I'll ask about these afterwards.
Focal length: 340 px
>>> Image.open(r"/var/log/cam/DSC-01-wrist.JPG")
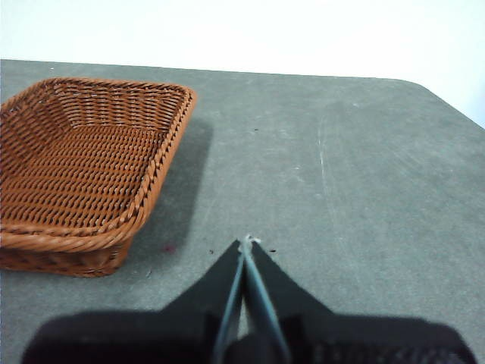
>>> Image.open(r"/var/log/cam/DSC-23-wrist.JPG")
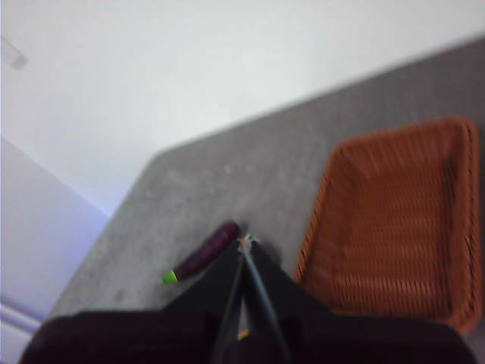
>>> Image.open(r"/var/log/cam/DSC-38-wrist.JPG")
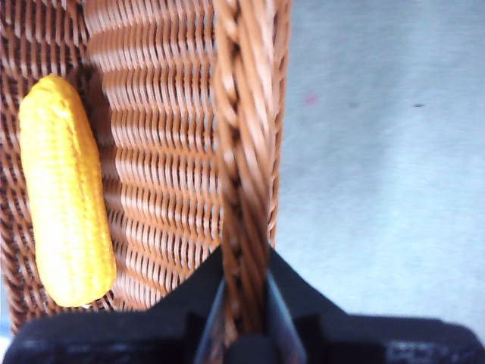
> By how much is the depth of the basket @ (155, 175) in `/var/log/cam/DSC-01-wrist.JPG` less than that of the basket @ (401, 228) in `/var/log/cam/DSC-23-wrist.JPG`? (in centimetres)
16.3 cm
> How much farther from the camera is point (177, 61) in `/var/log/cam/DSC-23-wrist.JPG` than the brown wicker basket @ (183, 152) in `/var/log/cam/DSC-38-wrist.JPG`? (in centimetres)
64.3 cm
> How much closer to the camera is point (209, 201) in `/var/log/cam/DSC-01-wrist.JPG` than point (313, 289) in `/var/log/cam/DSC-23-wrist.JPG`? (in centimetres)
6.9 cm
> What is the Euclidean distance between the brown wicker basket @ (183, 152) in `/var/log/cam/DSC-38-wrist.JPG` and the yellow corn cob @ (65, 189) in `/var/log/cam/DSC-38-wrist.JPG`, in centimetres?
~7.4 cm
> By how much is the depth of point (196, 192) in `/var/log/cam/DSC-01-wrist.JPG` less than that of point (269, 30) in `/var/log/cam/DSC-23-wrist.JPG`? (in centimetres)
35.2 cm
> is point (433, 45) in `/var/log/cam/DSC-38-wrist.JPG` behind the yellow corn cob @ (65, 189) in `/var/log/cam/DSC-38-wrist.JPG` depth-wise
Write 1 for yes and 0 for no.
1
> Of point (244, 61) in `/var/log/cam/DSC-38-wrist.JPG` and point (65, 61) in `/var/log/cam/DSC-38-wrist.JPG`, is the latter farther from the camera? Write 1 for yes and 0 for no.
1
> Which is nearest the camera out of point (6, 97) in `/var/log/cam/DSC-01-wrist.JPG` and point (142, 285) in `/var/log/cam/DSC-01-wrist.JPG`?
point (142, 285) in `/var/log/cam/DSC-01-wrist.JPG`
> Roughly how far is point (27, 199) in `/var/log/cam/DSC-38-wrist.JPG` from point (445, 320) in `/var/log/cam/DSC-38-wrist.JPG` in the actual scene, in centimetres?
~35.6 cm
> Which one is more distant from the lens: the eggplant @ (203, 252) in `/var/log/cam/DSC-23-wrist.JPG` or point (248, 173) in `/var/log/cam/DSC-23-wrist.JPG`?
point (248, 173) in `/var/log/cam/DSC-23-wrist.JPG`
